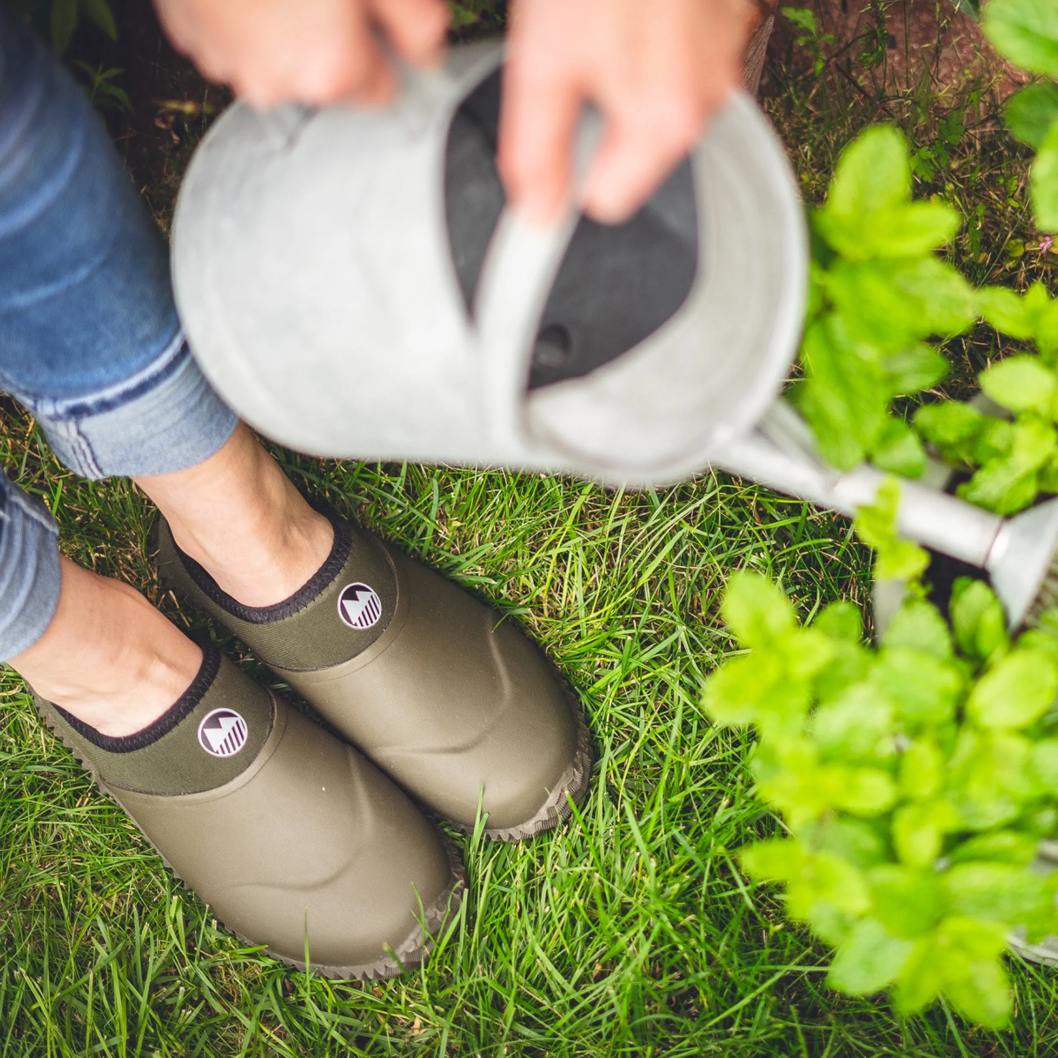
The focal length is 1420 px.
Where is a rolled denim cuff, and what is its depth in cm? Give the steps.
Position in the image: (140, 420)
Opposite edges: (46, 437), (227, 405)
Size in the image = √((227 − 46)² + (437 − 405)²) = 184 px
Real size ≈ 9.0 cm
Depth = focal length × real size / size in the image = 1420 × 9.0 / 184 = 69.5 cm
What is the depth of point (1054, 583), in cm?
64.9
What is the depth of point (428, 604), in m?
0.878
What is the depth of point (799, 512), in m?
0.904
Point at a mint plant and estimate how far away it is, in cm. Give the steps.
Position in the image: (877, 307)
Opposite edges: (858, 463), (890, 129)
Size in the image = √((890 − 858)² + (463 − 129)²) = 336 px
Real size ≈ 14.4 cm
Depth = focal length × real size / size in the image = 1420 × 14.4 / 336 = 60.9 cm
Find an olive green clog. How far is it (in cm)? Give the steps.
Position in the image: (417, 682)
Opposite edges: (160, 520), (582, 790)
Size in the image = √((582 − 160)² + (790 − 520)²) = 501 px
Real size ≈ 30.4 cm
Depth = focal length × real size / size in the image = 1420 × 30.4 / 501 = 86.2 cm
